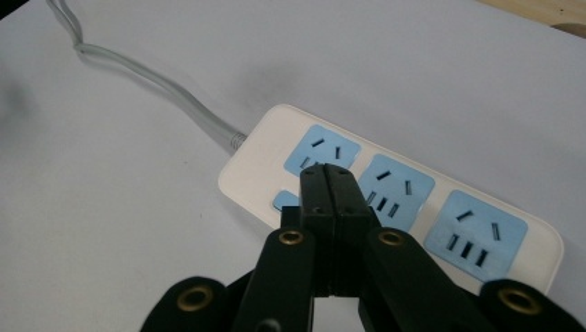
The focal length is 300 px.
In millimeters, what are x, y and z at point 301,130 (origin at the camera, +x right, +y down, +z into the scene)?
(6, -22, 180)

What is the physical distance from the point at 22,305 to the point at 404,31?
34.0cm

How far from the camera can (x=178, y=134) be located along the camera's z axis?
242 millimetres

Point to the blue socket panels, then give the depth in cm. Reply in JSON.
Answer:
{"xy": [400, 184], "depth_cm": 15.3}

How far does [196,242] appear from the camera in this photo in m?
0.197

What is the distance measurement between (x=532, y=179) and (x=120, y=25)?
0.401 meters

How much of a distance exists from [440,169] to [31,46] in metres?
0.470

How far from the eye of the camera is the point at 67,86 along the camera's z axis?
30.9 cm

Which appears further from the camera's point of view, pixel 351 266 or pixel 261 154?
pixel 261 154

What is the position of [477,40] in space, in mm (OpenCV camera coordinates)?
(127, -86, 203)

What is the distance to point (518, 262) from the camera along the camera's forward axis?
0.416 feet

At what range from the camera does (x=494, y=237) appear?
13.3 centimetres

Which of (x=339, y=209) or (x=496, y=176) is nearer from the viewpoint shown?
(x=339, y=209)

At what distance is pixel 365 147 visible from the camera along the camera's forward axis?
16.6 cm

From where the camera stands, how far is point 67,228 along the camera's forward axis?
9.06 inches

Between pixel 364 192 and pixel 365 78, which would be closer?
pixel 364 192

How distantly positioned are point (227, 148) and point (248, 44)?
0.103 meters

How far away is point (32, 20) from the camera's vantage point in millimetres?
390
